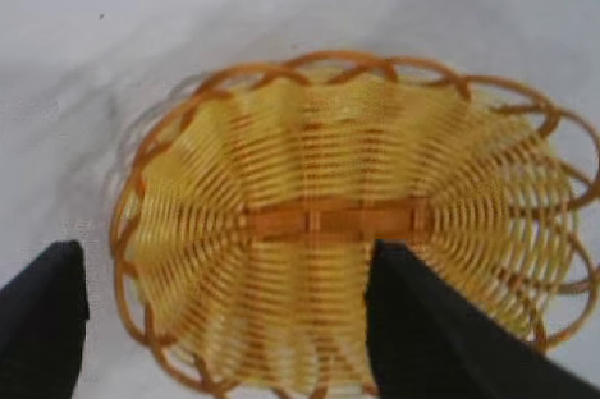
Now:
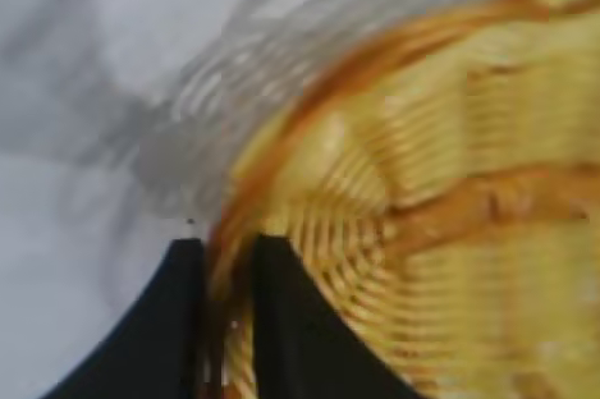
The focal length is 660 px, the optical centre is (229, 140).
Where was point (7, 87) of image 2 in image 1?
[15, 126]
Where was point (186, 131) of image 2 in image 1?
[120, 164]
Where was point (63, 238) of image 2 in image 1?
[34, 227]
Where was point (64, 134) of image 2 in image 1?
[45, 158]
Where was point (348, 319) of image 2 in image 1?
[207, 279]
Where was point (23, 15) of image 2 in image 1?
[32, 85]
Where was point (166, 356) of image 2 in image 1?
on the gripper
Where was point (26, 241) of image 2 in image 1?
[11, 226]
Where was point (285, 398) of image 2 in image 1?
on the gripper
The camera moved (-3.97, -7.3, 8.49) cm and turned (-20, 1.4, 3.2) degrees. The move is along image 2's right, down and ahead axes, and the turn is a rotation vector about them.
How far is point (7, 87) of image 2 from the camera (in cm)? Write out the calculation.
Same point in image 1: (15, 126)
Lens distortion: small
Without the rotation = (15, 126) rotated by (20, -1.4, -3.2) degrees = (-26, -103)
Parallax in y = -103 - 87 = -190 px
Pixels from centre = -103 - 140 = -243 px
Depth = (focal length * move down - pixels from centre * move ahead) / parallax = (660 * (-7.3) - (-243) * 8.49) / (-190) = (-4818 - (-2063.07)) / (-190) = -2754.93 / (-190) = 14.5 cm
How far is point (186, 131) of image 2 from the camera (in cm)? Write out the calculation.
Same point in image 1: (120, 164)
Lens distortion: small
Without the rotation = (120, 164) rotated by (20, -1.4, -3.2) degrees = (92, -67)
Parallax in y = -67 - 131 = -198 px
Pixels from centre = -67 - 140 = -207 px
Depth = (focal length * move down - pixels from centre * move ahead) / parallax = (660 * (-7.3) - (-207) * 8.49) / (-198) = (-4818 - (-1757.43)) / (-198) = -3060.57 / (-198) = 15.5 cm
